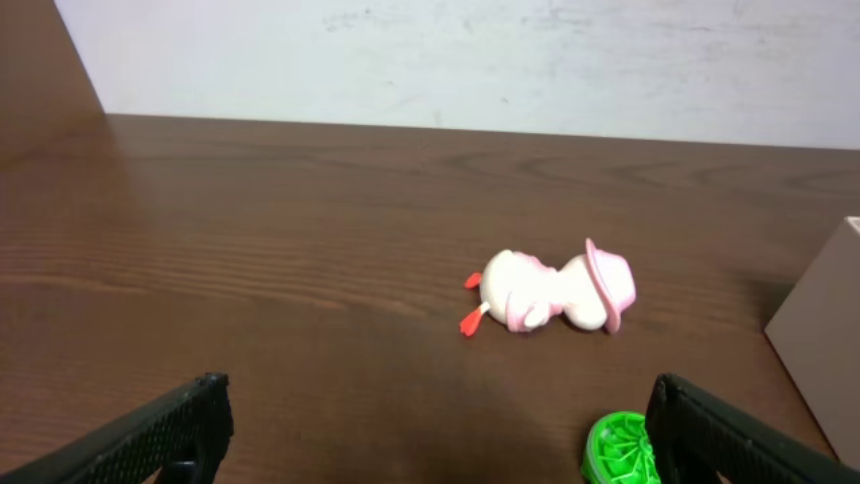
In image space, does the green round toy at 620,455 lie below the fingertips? yes
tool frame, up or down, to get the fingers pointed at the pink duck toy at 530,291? down
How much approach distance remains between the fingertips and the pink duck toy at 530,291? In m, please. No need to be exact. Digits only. 0.18
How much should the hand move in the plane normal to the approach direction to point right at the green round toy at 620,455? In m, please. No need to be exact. right 0.10, down 0.12
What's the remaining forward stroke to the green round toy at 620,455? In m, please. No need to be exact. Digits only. 0.08
